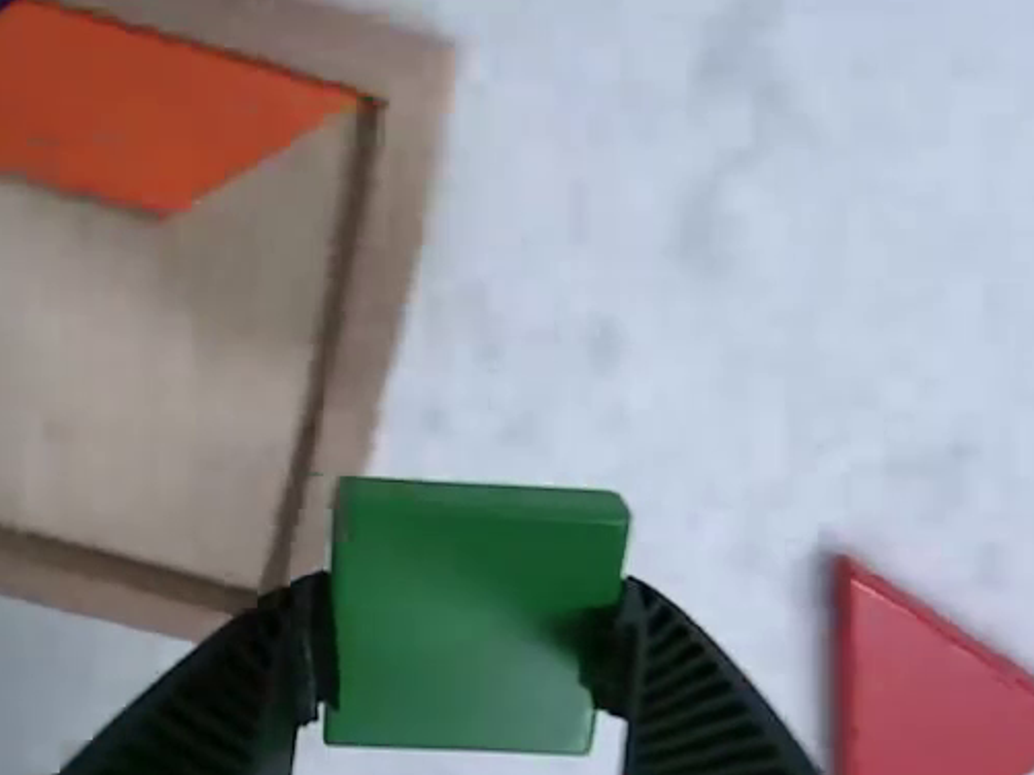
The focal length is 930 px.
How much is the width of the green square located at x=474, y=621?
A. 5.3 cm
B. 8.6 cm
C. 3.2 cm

C

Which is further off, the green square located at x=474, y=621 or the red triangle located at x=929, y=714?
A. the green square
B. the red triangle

B

